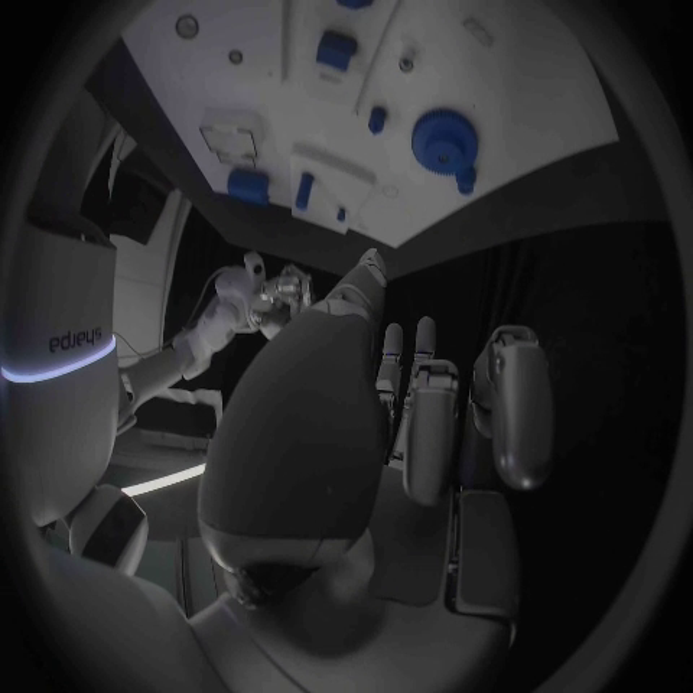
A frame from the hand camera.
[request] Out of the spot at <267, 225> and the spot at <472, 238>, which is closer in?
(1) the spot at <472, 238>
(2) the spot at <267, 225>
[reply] (1) the spot at <472, 238>
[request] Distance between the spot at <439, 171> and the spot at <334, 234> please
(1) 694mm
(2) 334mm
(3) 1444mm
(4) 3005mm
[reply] (2) 334mm
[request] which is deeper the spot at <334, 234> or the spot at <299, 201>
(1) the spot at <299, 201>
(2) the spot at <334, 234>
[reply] (2) the spot at <334, 234>
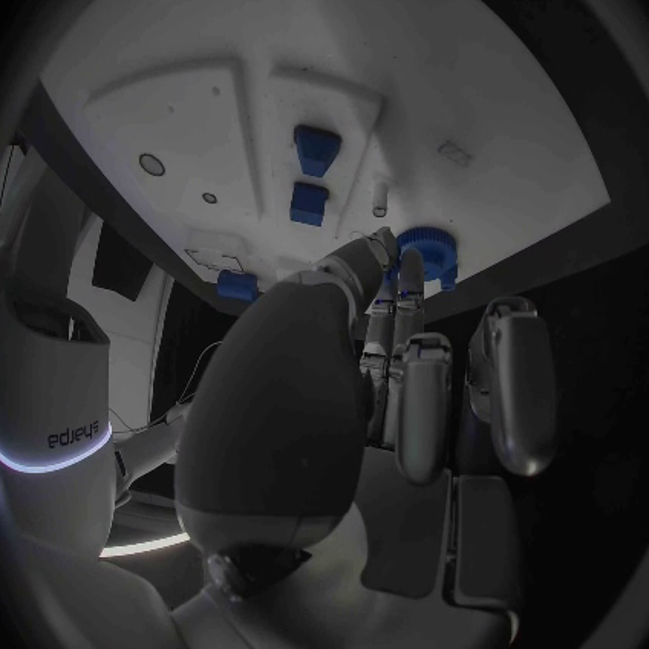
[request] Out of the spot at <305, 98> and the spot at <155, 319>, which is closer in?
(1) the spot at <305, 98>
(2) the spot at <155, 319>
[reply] (1) the spot at <305, 98>
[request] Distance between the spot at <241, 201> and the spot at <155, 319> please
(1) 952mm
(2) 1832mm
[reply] (2) 1832mm
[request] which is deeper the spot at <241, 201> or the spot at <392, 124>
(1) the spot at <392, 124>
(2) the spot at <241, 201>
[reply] (2) the spot at <241, 201>
